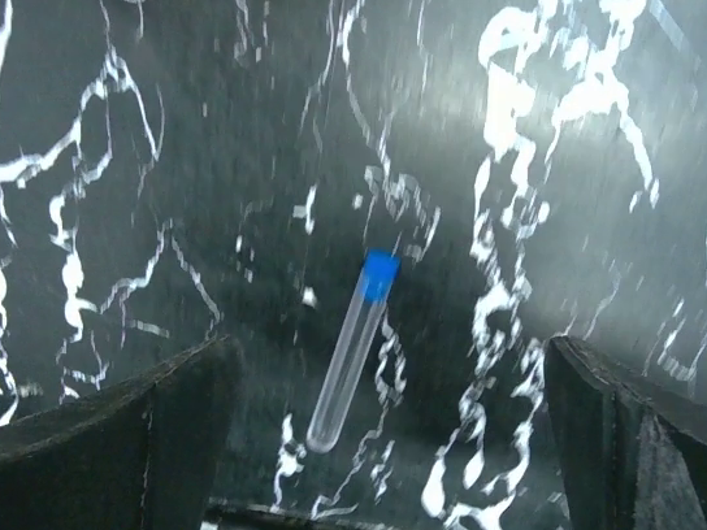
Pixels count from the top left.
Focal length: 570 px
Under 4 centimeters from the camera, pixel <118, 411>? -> No
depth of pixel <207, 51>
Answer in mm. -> 222 millimeters
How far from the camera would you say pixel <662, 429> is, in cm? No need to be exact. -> 8 centimeters
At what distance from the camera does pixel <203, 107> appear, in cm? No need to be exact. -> 23 centimeters
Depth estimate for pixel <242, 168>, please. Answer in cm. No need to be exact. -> 23 centimeters
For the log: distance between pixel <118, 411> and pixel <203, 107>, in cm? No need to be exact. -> 16 centimeters
